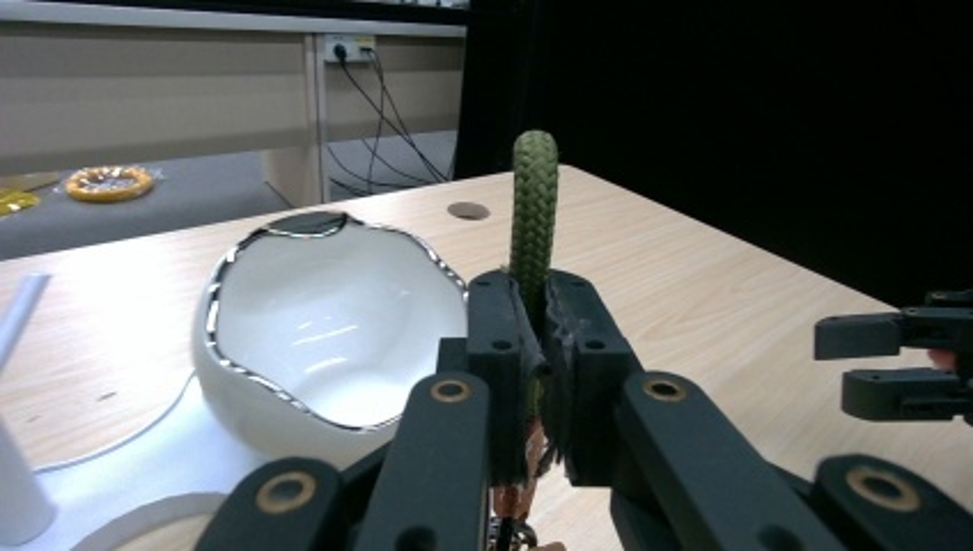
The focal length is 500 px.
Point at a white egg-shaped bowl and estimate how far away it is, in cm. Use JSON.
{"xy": [333, 304], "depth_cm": 29.2}
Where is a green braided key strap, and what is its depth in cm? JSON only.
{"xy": [535, 148], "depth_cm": 10.2}
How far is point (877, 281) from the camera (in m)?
0.877
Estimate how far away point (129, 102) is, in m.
1.302
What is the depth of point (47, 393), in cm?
28.7
